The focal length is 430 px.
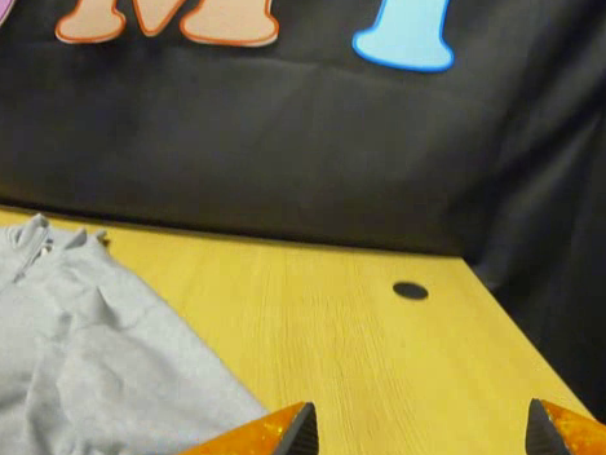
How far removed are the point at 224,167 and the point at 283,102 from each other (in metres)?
0.15

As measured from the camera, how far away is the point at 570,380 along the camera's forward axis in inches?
26.13

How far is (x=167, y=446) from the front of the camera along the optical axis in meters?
0.27

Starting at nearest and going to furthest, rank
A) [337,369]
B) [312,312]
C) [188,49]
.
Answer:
[337,369]
[312,312]
[188,49]

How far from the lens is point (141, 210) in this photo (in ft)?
2.23

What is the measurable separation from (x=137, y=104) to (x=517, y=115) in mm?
650

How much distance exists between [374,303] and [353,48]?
0.43m

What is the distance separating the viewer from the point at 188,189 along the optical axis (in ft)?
2.19

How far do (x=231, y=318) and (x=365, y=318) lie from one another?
0.543 ft

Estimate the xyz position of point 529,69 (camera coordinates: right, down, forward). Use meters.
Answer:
(0.379, -0.328, 0.605)

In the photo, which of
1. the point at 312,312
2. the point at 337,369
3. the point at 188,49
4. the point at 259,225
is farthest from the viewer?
the point at 259,225

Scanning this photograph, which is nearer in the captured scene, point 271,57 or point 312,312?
point 312,312

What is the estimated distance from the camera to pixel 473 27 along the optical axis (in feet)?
1.93

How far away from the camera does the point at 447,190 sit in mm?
673

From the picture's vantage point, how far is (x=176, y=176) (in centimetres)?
66.0

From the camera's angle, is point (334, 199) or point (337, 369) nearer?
point (337, 369)

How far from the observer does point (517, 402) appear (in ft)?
1.16

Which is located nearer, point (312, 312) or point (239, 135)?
point (312, 312)

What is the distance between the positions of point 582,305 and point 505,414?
1.584ft

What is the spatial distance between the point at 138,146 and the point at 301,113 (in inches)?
10.85

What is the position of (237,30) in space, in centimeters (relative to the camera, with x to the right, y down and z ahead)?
(-12.4, -33.8, 57.6)

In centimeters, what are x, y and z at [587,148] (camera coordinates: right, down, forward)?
(54.3, -18.6, 65.8)

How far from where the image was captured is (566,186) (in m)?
0.68
